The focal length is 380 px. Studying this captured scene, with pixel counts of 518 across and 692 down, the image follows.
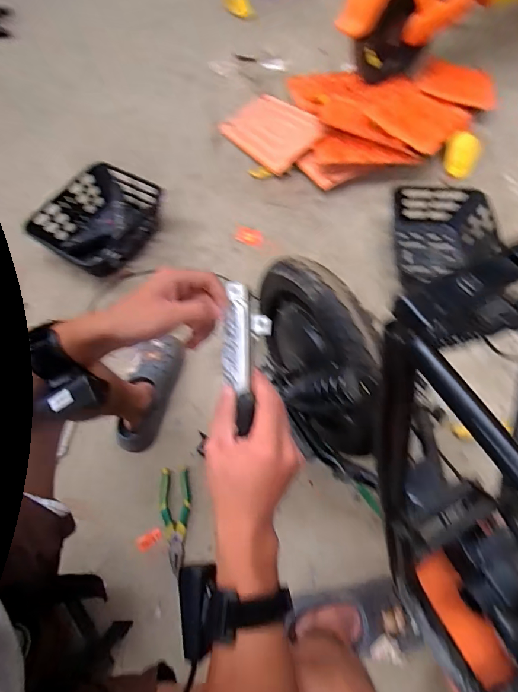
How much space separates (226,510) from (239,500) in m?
0.014

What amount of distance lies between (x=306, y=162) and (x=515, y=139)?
695 millimetres

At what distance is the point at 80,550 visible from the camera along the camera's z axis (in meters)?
0.731

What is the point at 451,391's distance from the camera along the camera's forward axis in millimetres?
263

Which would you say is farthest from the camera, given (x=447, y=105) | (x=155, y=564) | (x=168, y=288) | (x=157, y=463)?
(x=447, y=105)

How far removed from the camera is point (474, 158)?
1.205m

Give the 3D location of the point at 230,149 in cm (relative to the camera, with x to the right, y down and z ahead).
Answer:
(-10.9, -75.9, 144.9)

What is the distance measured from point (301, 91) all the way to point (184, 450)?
54.51 inches

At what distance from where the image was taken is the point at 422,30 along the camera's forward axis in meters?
1.248

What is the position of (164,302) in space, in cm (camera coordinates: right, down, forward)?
(-9.0, -4.2, 35.9)

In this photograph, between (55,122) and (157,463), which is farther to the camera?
(55,122)

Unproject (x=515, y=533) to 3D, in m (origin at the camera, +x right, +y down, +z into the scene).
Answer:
(0.332, 0.243, 0.486)

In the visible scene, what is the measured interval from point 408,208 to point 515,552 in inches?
36.49

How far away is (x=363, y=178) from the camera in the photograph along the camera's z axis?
1.167 meters

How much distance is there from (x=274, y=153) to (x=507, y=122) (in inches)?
30.53

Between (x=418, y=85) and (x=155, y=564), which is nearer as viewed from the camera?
(x=155, y=564)

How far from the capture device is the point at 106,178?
43.97 inches

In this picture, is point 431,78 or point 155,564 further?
point 431,78

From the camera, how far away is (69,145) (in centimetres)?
130.9

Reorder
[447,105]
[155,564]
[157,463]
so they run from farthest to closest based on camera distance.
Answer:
1. [447,105]
2. [157,463]
3. [155,564]

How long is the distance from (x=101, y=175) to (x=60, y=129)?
0.352 m

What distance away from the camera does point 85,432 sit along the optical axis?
849mm

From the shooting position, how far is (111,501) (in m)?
0.805
